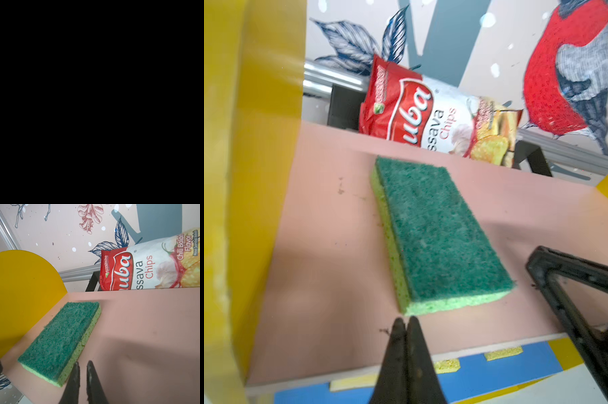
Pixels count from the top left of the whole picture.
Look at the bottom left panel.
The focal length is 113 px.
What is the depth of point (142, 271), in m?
0.24
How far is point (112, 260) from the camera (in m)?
0.28
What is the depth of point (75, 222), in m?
0.37
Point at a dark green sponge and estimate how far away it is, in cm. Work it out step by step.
Location: (62, 339)
Opposite edges: (38, 376), (80, 302)
Size in the image = √((80 - 38)² + (376 - 302)²) = 85 px
Real size ≈ 11.2 cm
Distance from the camera = focal length × real size / size in the image = 113 × 11.2 / 85 = 14.9 cm
